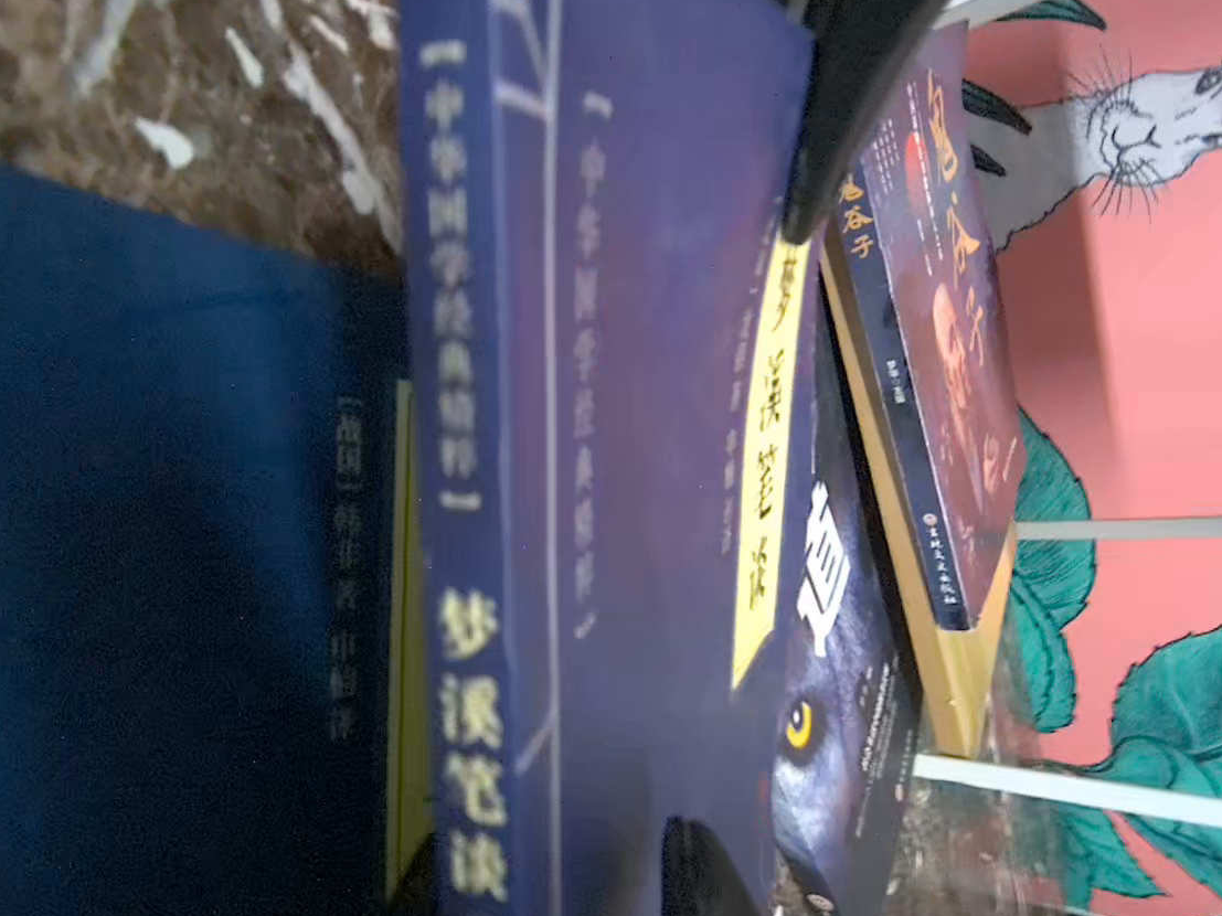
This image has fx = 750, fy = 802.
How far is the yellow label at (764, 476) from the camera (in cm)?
12.6
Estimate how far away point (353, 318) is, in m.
0.126
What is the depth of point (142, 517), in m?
0.101
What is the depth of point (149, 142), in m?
0.117
